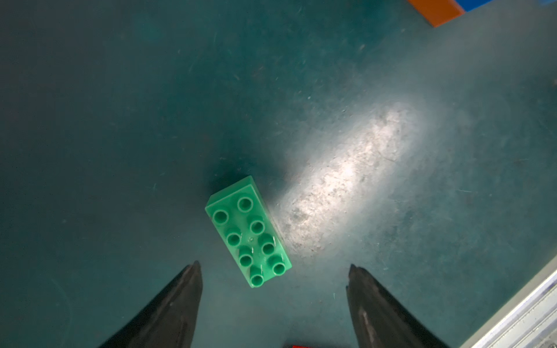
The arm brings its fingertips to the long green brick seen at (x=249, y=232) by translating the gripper two centimetres left, zero centimetres up and three centimetres forward.
